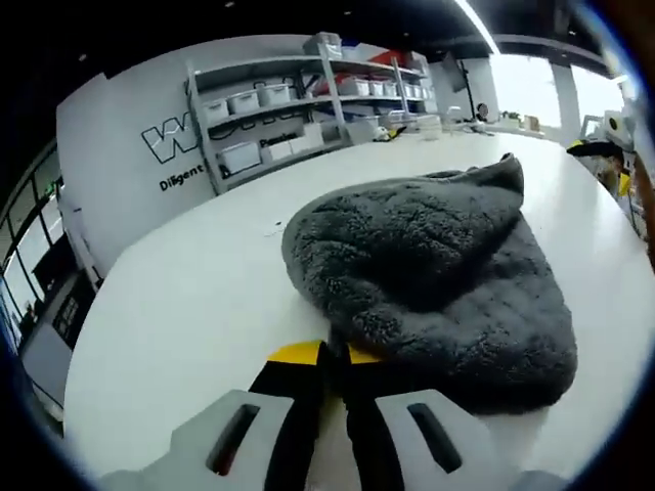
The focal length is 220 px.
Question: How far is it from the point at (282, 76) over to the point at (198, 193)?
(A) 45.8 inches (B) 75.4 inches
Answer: (B) 75.4 inches

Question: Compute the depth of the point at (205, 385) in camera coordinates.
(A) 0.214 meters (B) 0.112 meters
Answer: (B) 0.112 meters

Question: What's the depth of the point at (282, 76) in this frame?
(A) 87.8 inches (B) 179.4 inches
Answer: (A) 87.8 inches

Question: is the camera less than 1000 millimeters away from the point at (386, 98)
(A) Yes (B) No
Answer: (B) No

